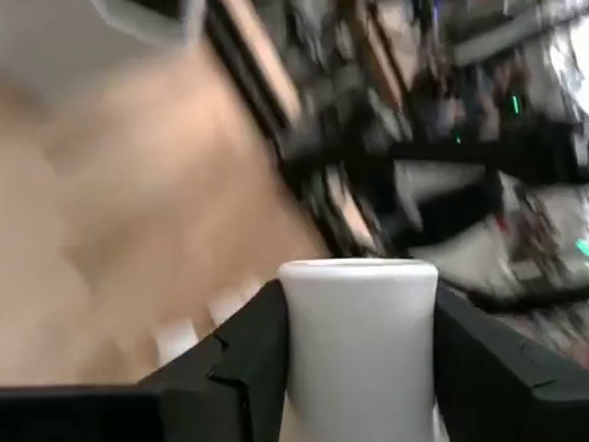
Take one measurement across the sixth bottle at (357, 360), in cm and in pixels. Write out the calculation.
Actual size ≈ 3.2 cm
Edges: (290, 360), (432, 360)
Size in pixels = 432 - 290 = 142 px
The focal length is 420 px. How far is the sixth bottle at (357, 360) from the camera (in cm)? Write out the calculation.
Depth = focal length × actual size / size in pixels = 420 × 3.2 / 142 = 9.5 cm
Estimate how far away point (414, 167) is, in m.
0.604
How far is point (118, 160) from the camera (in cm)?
40.6
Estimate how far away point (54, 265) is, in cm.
32.5
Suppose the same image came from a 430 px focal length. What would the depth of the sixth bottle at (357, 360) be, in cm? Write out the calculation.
Depth = focal length × actual size / size in pixels = 430 × 3.2 / 142 = 9.7 cm
